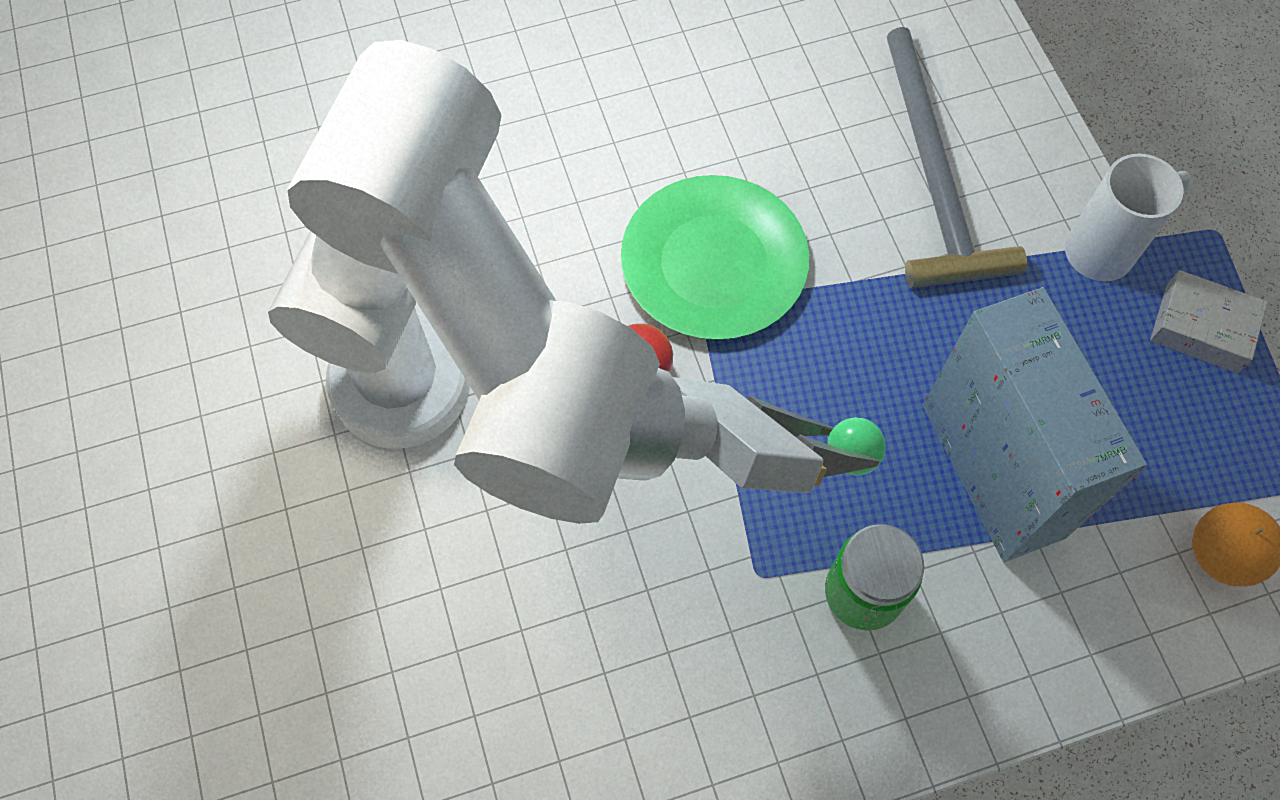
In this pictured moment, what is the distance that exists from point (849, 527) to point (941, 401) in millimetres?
137

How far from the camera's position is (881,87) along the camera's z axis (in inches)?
48.91

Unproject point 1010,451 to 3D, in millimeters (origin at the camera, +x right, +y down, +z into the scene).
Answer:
(294, 41, 948)

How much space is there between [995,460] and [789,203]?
35.0cm

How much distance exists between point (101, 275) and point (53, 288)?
1.81 inches

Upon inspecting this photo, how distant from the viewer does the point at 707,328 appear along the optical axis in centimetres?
111.5

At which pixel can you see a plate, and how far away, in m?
(715, 257), 1.156 m

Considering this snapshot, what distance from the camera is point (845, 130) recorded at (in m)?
1.221

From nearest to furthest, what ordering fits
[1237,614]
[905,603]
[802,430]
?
[802,430], [905,603], [1237,614]

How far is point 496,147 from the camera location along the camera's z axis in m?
1.213

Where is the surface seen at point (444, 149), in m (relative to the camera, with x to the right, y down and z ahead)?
(-0.115, -0.147, 0.701)

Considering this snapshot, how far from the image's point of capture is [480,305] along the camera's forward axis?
0.698 meters

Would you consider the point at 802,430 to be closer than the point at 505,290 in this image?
No

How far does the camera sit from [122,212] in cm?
118.3

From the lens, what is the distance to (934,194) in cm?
116.8

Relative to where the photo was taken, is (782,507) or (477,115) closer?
(477,115)

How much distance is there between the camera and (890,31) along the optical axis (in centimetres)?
124.4

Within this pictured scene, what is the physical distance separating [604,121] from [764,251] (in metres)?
0.222
